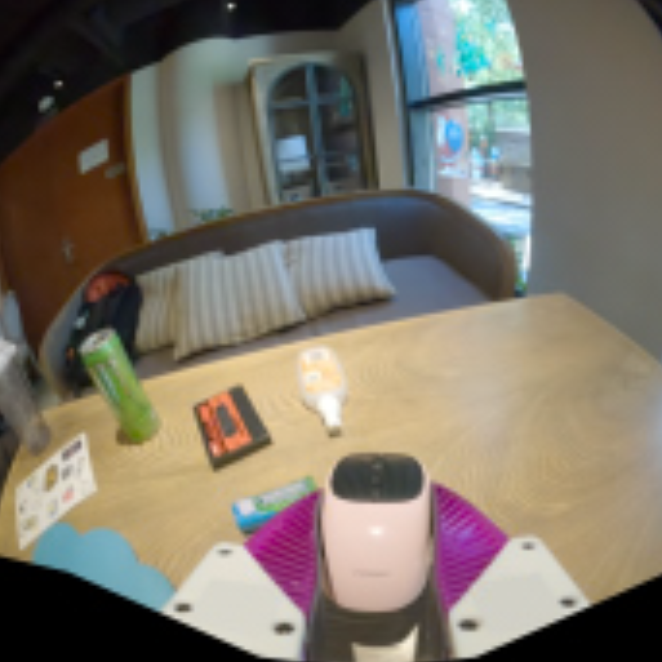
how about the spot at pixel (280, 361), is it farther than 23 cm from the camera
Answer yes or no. Yes
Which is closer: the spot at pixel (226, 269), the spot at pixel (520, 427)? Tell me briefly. The closer one is the spot at pixel (520, 427).
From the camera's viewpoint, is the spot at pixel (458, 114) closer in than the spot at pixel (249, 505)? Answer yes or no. No
